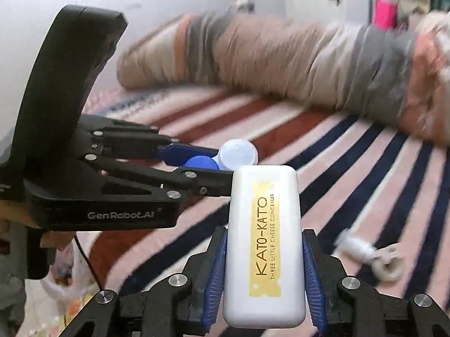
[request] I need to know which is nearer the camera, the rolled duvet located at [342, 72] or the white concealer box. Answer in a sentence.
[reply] The white concealer box is closest.
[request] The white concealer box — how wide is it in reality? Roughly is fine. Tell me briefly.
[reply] Maybe 0.03 metres.
